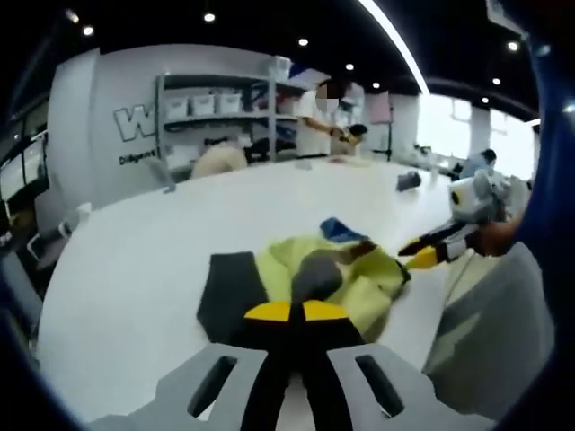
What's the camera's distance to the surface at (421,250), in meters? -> Roughly 0.242 m.
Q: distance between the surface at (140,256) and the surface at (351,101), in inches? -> They're about 200.5 in apart.
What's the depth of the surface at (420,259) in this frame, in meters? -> Maybe 0.232 m.
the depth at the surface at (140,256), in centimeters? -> 33.4 cm or so.
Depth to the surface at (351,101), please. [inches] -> Looks like 157.5 in.
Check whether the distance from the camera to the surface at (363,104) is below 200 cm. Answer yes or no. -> no
